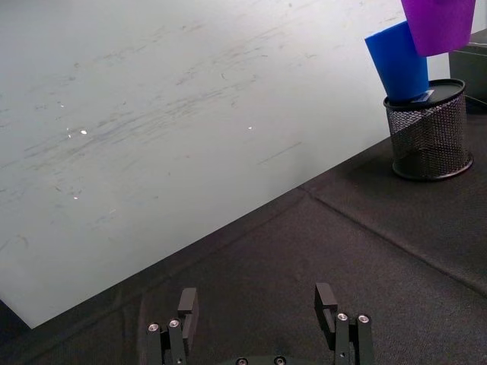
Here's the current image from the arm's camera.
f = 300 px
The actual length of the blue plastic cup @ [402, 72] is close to 3.3 inches.
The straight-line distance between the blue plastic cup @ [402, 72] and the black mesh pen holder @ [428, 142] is 3.3 inches.
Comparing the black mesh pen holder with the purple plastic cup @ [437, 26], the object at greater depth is the black mesh pen holder.
